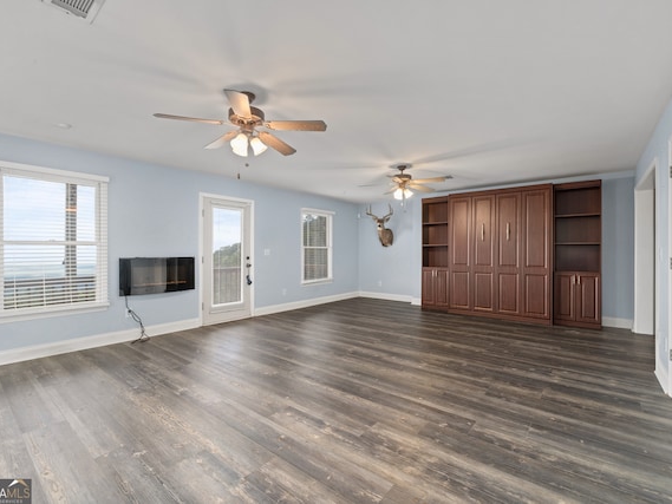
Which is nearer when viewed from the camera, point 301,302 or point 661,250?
point 661,250

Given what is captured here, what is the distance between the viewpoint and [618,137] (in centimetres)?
366

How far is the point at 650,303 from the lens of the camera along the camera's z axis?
15.8 ft

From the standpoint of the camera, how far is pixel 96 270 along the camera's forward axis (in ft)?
14.0

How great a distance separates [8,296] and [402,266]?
696cm

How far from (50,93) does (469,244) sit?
6245 millimetres

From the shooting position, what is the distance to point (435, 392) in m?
2.87

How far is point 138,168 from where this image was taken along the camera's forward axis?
15.3 ft

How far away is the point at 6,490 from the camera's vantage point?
1717 millimetres

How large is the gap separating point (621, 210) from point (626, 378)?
10.9ft

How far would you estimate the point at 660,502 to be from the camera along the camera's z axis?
63.9 inches

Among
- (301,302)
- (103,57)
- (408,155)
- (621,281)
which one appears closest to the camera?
(103,57)

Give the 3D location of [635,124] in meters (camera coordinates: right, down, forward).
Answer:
(3.01, -1.28, 3.28)

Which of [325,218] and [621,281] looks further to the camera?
[325,218]

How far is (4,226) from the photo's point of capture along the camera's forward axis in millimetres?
3589

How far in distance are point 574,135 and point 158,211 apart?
5.49 metres

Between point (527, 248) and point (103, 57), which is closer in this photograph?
point (103, 57)

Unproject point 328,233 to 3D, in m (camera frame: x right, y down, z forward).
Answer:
(-0.18, -0.47, 8.05)

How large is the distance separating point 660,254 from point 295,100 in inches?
145

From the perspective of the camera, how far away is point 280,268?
22.1 feet

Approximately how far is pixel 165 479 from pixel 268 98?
2736 millimetres

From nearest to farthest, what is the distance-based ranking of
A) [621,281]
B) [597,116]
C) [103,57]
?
[103,57], [597,116], [621,281]

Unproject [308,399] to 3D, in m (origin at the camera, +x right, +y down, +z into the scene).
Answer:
(-0.23, 1.25, 2.74)
